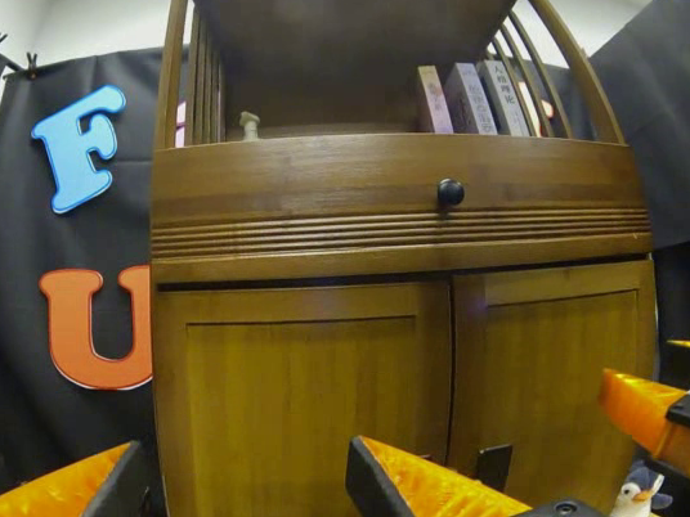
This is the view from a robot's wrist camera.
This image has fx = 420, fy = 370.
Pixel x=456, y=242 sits 364 millimetres from the camera.
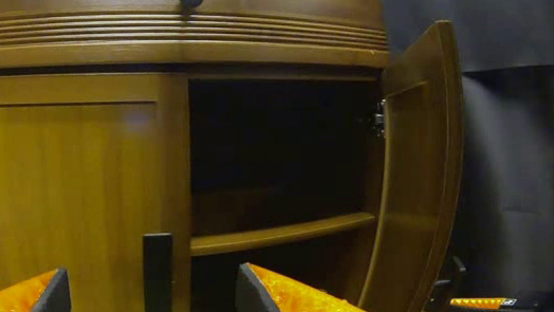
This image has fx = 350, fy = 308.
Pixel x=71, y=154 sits 272 millimetres from the camera.
